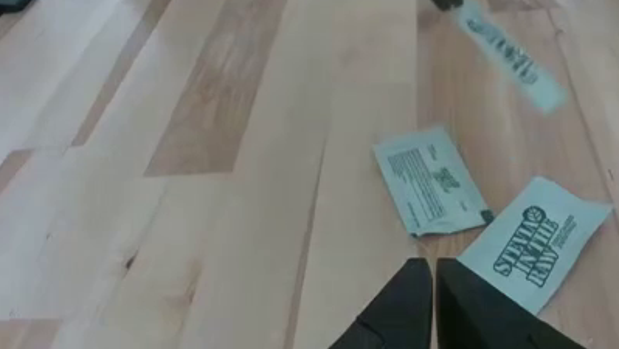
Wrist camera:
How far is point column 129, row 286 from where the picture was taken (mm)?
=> Roughly 212 millimeters.
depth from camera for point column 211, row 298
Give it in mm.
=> Looks like 199 millimeters.
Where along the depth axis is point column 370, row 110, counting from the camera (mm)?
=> The camera is 251 millimeters from point column 370, row 110.
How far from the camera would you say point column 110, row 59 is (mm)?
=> Point column 110, row 59 sits about 343 millimeters away.
